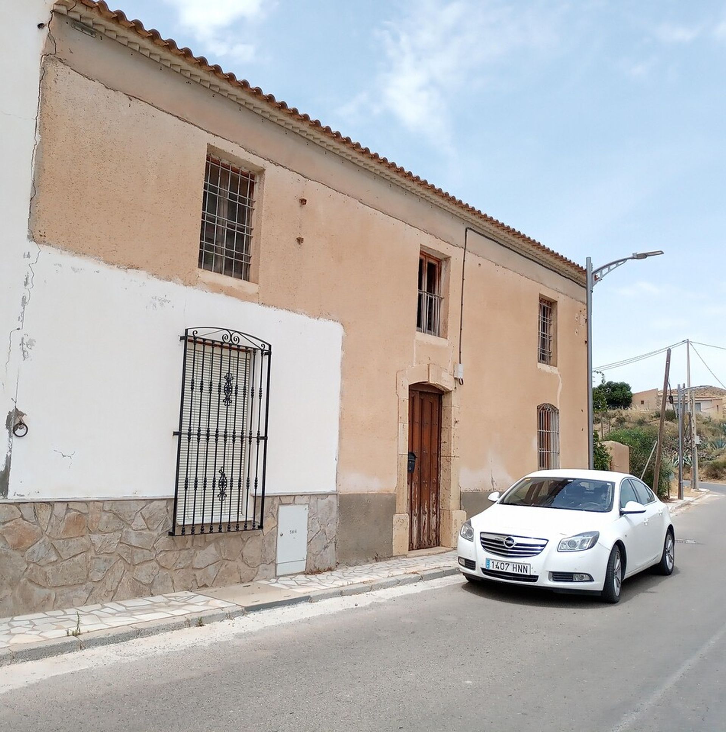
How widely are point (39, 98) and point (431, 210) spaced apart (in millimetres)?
6600

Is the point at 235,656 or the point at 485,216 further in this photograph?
the point at 485,216

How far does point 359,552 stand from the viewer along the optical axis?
9789 mm

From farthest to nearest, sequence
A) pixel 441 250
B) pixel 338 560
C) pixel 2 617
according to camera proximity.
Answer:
pixel 441 250, pixel 338 560, pixel 2 617

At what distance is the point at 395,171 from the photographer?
10.6 m

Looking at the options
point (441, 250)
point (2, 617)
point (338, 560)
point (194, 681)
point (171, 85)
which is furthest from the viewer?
point (441, 250)

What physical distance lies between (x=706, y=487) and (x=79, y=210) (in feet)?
117

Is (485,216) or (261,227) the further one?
(485,216)

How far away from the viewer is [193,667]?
17.3 feet

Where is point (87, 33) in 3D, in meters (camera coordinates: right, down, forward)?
(-2.78, -3.36, 7.06)

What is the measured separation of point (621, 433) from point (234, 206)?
24804mm

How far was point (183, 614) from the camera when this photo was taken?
258 inches

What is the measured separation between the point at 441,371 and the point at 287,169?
4.28m

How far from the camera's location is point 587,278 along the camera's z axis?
49.8 ft

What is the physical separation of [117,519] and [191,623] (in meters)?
1.34

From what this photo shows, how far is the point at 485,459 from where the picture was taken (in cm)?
1267

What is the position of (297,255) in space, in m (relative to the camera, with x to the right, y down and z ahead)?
(-0.87, -1.45, 9.20)

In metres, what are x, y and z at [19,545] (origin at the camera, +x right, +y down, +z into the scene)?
(-3.09, 1.61, 6.28)

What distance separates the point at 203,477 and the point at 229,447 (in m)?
0.49

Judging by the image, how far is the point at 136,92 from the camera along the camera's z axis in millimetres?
7492

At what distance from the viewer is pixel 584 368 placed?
16.7 metres

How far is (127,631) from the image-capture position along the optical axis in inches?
235
